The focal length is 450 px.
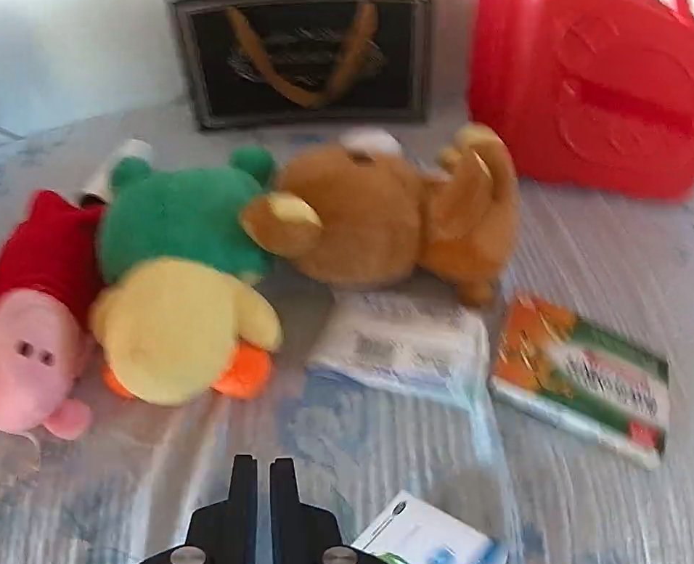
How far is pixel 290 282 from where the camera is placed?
1.107 feet

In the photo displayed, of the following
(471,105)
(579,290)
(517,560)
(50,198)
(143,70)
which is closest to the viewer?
(517,560)

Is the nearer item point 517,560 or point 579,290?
point 517,560

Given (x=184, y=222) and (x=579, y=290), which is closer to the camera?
(x=184, y=222)

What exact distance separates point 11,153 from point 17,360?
0.560m

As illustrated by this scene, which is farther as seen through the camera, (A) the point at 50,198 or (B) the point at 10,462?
(A) the point at 50,198

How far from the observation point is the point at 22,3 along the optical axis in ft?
1.435

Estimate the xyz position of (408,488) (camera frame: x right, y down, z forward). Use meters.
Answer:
(0.039, 0.115, 0.235)

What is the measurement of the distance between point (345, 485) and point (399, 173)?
0.192 meters

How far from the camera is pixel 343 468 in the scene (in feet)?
0.794

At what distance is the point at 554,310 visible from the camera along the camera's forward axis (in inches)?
12.01

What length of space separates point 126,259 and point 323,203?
5.01 inches

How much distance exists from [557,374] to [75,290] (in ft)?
1.065

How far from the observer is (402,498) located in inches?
9.06

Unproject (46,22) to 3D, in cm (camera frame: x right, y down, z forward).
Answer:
(-41.0, -41.5, 47.2)

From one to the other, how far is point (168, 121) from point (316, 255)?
1.353 ft

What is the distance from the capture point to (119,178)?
29.2cm

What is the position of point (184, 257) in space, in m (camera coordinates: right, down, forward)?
(-0.093, -0.016, 0.247)

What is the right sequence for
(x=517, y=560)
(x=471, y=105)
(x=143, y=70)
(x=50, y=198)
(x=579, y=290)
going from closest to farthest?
(x=517, y=560)
(x=50, y=198)
(x=579, y=290)
(x=471, y=105)
(x=143, y=70)

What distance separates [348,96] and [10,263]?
1.303 feet

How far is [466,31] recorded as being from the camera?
0.542 metres

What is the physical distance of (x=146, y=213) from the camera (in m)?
0.255

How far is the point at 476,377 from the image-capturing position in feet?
0.877
